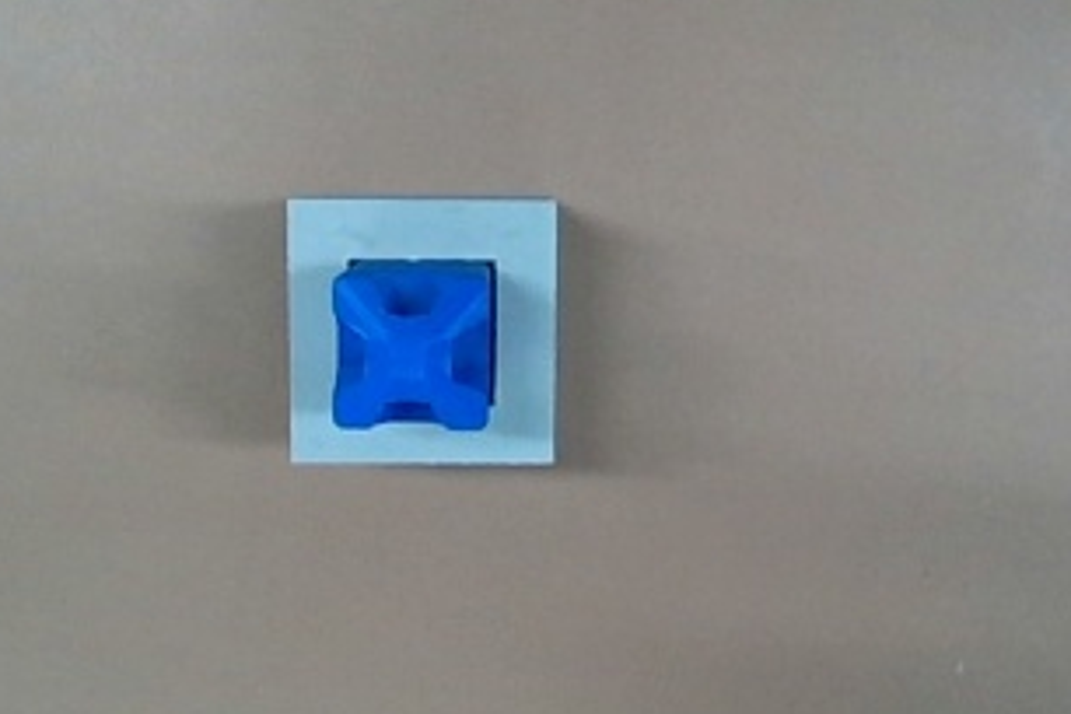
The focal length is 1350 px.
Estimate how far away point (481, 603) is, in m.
0.552
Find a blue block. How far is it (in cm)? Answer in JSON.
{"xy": [414, 320], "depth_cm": 38.7}
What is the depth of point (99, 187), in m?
0.523
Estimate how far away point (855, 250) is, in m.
0.540
